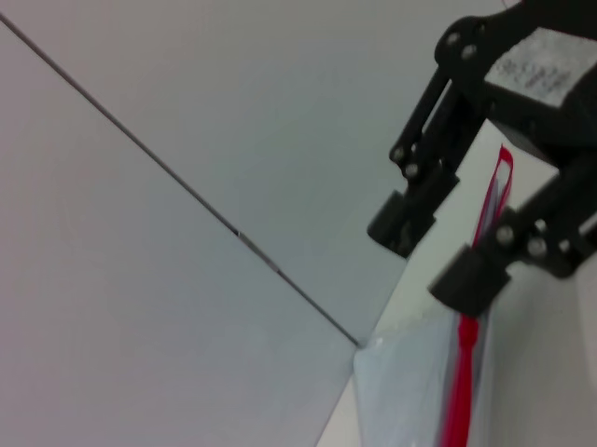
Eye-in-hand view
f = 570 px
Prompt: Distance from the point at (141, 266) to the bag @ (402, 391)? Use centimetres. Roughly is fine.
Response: That's roughly 21 centimetres.

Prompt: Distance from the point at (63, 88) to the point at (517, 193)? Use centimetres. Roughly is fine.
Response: That's roughly 36 centimetres.

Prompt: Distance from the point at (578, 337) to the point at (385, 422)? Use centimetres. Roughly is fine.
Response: That's roughly 14 centimetres.

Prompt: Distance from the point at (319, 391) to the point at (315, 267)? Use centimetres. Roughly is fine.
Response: That's roughly 10 centimetres.

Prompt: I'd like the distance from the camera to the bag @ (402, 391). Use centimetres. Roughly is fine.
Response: 42 centimetres or so.

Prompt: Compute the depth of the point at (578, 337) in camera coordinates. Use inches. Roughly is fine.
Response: It's about 14 inches away.

